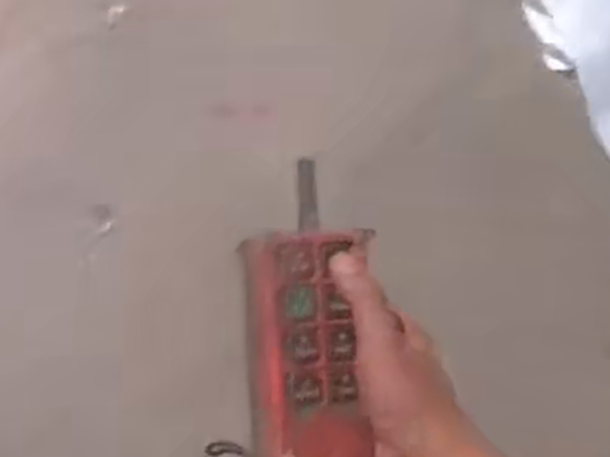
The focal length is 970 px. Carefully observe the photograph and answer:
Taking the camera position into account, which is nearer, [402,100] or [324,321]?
[324,321]

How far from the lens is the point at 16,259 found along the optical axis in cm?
154.6

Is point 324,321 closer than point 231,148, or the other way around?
point 324,321

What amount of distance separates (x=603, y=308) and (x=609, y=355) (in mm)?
82

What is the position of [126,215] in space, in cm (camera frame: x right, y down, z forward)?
(-31.1, -2.4, 166.6)

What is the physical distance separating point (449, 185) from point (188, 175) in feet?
1.587

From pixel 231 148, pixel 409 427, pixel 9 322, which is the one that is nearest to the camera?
pixel 409 427

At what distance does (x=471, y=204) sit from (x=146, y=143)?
0.602 metres

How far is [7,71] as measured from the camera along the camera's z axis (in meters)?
1.665

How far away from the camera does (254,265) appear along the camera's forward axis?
580 mm

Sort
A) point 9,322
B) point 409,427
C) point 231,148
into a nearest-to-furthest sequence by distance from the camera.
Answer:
point 409,427
point 9,322
point 231,148

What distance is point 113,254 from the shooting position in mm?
1635

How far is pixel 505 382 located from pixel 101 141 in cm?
80.3

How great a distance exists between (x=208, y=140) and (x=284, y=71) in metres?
0.182

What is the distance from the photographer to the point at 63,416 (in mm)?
1569

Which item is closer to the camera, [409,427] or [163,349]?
[409,427]

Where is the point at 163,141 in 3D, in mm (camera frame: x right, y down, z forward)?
(-253, -155, 1717)

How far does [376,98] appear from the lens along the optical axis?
6.031 ft

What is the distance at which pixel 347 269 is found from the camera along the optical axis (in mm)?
573

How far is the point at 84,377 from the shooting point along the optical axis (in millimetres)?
1593

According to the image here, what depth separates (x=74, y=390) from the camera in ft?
5.191

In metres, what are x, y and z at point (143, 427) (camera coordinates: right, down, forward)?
(-0.281, 0.348, 1.655)

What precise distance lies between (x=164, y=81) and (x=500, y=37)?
23.57 inches
